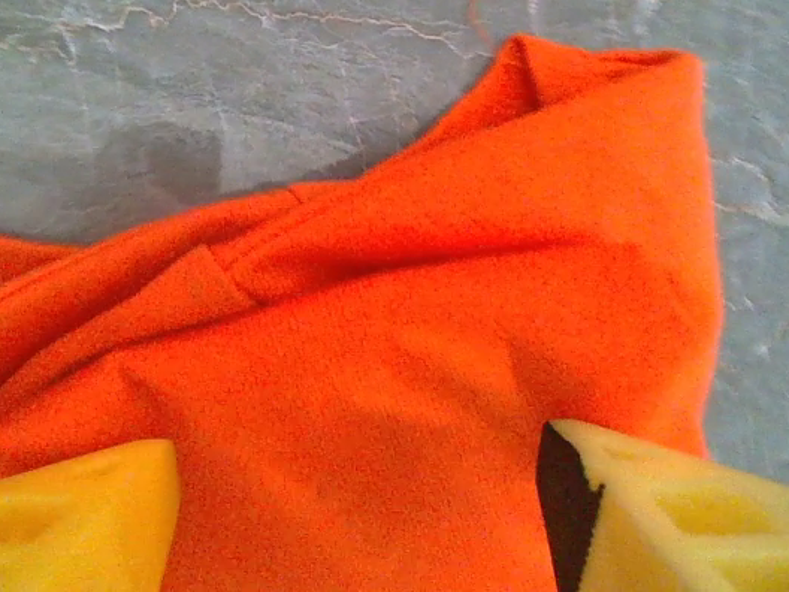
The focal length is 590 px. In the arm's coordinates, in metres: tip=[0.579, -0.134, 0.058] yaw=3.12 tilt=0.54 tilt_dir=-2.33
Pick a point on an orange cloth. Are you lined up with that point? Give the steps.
Orange cloth: at (353, 353)
Spot straight below the gripper: (343, 439)
Error right in the image ≈ 0.002 m
Error up in the image ≈ 0.014 m
Image right, in the arm's axes = (cos(yaw), sin(yaw)) = (cos(3.12), sin(3.12)) = (-1.000, 0.022)
Image up, in the arm's axes = (-sin(yaw), cos(yaw)) = (-0.022, -1.000)
Move = error right * image right + error up * image up = 0.002 * (-1.000, 0.022) + 0.014 * (-0.022, -1.000) = (-0.002, -0.014) m
Target = tip + move = (0.579, -0.134) + (-0.002, -0.014) = (0.577, -0.148) m
Distance to move = sqrt((-0.002)^2 + (-0.014)^2) = 0.014 m
Lined up (within 0.02 m)? 0.014 < 0.02, so yes
